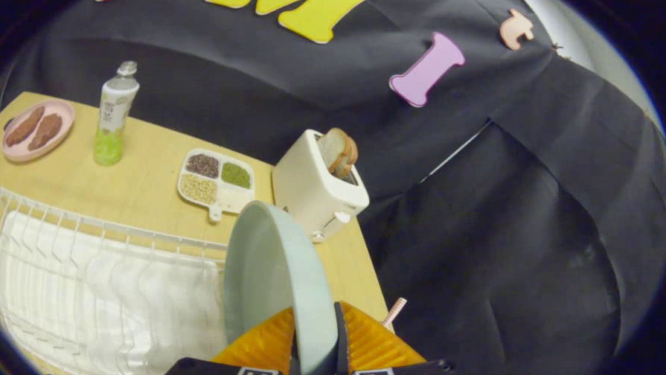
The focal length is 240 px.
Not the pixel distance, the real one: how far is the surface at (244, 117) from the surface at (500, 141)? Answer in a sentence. The straight-line distance between the surface at (244, 117) and the surface at (500, 141) is 0.92 m.
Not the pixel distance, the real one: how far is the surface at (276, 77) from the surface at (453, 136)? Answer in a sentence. The straight-line distance between the surface at (276, 77) and the surface at (453, 136) is 0.70 m.
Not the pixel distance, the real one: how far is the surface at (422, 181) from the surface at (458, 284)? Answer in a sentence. The straight-line distance between the surface at (422, 181) and the surface at (458, 284) is 0.52 m.
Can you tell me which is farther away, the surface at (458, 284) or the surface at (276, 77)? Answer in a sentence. For the surface at (458, 284) versus the surface at (276, 77), the deeper object is the surface at (458, 284).
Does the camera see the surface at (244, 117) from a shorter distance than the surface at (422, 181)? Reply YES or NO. YES
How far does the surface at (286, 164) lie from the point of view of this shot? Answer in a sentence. The camera's distance to the surface at (286, 164) comes out to 0.59 m.
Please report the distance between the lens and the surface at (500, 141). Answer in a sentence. As far as I can tell, the surface at (500, 141) is 0.77 m from the camera.
